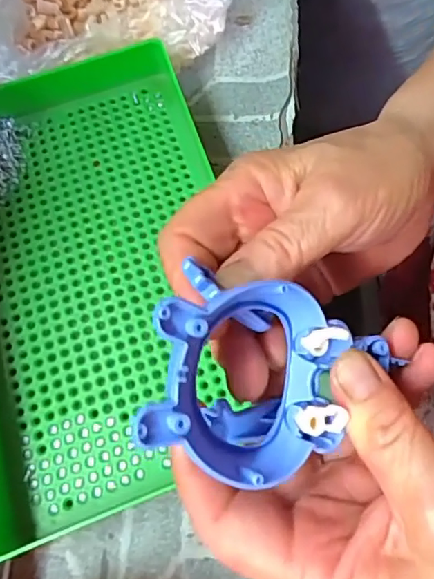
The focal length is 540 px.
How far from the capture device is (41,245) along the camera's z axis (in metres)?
0.317

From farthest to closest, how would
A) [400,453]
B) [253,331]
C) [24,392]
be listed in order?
[24,392] → [253,331] → [400,453]

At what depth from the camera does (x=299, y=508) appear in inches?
7.45

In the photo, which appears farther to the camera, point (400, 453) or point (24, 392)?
point (24, 392)

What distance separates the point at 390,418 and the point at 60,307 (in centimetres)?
19.5

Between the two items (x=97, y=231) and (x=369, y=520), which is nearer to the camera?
(x=369, y=520)

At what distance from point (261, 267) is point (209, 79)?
0.701 feet

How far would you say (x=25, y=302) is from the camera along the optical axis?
1.014ft

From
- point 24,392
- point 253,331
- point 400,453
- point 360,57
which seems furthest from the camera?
point 360,57

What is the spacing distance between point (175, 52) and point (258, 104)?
0.063 metres

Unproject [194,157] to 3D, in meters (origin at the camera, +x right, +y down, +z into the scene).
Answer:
(-0.014, -0.081, 0.324)

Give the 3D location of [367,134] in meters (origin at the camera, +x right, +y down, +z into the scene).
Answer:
(0.060, -0.062, 0.205)

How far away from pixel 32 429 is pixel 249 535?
5.90 inches

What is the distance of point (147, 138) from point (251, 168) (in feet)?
0.479

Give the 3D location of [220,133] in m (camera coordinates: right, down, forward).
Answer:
(0.002, -0.101, 0.341)

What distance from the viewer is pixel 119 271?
307 millimetres

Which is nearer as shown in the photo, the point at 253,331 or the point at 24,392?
the point at 253,331

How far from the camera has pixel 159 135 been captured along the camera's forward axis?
330mm

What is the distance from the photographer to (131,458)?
0.921 feet

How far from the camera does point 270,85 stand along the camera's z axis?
0.345 meters

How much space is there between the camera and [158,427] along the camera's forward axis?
154 millimetres

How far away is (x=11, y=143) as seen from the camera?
13.17 inches

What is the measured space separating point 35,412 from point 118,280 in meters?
0.077
